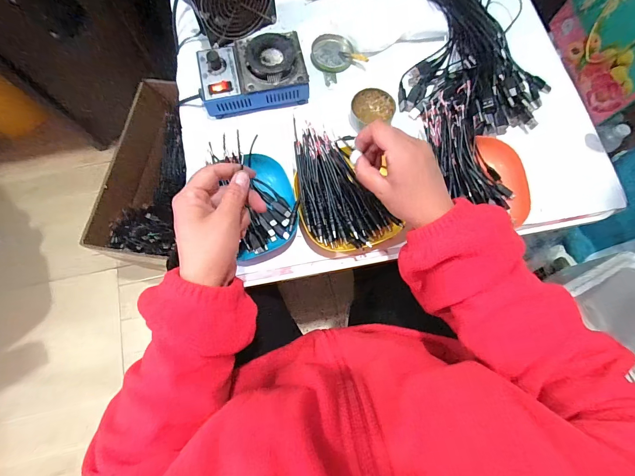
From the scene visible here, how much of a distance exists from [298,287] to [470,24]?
682mm

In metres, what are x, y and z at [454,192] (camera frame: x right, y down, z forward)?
(0.178, -0.060, 0.426)

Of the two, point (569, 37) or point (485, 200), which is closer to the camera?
point (485, 200)

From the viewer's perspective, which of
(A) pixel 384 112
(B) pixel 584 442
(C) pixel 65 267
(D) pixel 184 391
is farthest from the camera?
(C) pixel 65 267

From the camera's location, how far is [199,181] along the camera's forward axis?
0.312 m

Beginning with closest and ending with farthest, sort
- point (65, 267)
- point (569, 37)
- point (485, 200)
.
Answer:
point (485, 200) < point (569, 37) < point (65, 267)

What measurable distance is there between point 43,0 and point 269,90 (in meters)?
0.502

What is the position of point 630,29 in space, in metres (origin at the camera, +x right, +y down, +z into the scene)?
(0.653, -0.437, 0.684)

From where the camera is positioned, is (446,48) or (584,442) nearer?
(584,442)

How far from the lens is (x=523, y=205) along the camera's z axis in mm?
433

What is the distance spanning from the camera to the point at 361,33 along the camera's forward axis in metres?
0.535

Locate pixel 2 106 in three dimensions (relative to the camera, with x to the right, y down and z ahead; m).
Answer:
(-0.926, -0.386, 0.965)

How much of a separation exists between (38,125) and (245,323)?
3.722 feet

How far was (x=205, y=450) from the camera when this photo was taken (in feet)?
0.806

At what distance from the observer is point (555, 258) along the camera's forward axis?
767mm

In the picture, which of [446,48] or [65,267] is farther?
[65,267]

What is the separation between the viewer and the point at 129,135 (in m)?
0.792

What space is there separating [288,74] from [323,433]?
437 mm

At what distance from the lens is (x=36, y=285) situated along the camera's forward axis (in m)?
1.020

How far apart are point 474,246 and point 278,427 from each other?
0.790ft

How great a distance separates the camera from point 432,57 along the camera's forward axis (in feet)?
1.685

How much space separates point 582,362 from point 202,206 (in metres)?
0.365

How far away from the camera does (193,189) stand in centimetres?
30.3
